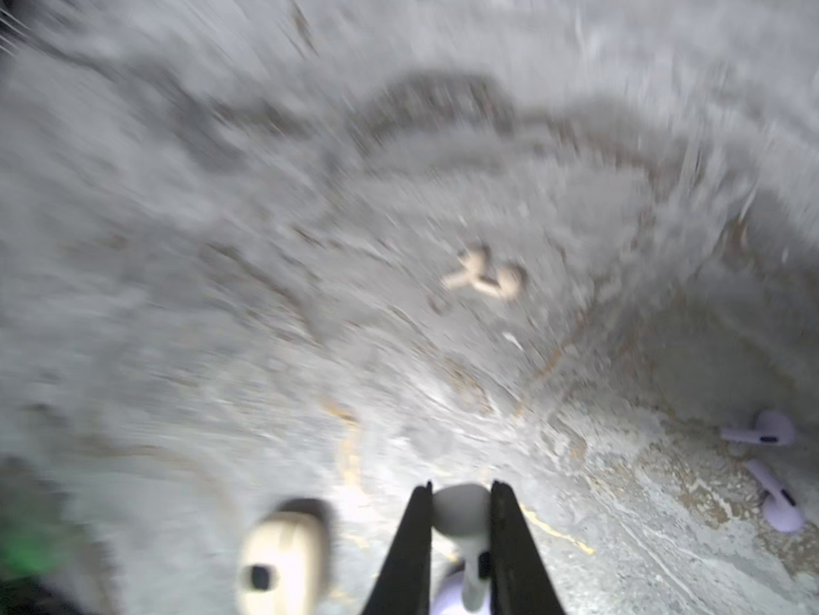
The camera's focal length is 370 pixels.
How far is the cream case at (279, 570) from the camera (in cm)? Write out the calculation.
Real size ≈ 4.8 cm
Edges: (239, 564), (326, 577)
Size in the image = √((326 − 239)² + (577 − 564)²) = 88 px
Distance = focal length × real size ÷ size in the image = 370 × 4.8 ÷ 88 = 20.2 cm
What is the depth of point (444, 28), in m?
0.27
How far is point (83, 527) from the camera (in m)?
0.25
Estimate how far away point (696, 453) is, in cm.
20.1
